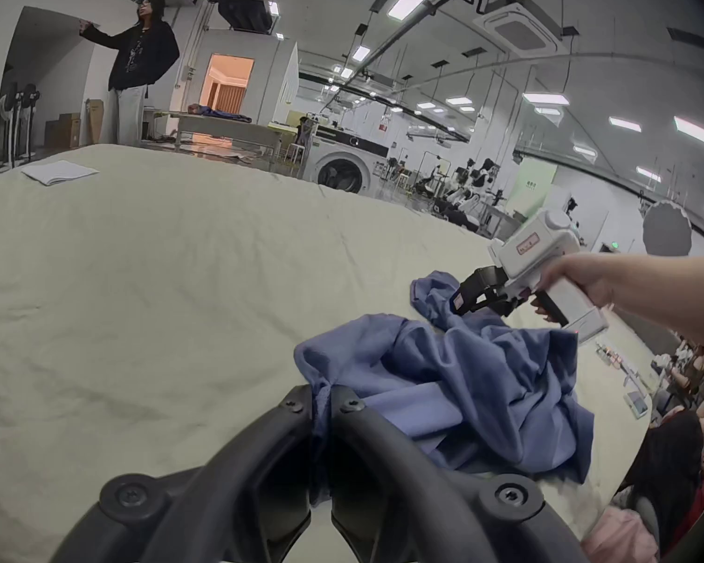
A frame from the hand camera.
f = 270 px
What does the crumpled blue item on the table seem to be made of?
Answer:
Woven fabric
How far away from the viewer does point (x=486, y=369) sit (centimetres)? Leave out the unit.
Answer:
17.2
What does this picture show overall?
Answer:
A dark gripper and a hand-held white gripper device hold a crumpled blue cloth on a pale covered table in a large, brightly lit room with a front-loading washing machine and people in the background.
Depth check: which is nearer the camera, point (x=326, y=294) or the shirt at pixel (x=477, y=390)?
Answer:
shirt at pixel (x=477, y=390)
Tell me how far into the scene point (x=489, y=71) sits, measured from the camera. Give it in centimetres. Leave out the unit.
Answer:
537.2
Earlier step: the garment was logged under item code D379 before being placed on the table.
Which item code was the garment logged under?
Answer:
D379
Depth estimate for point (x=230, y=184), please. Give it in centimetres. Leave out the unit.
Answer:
59.7
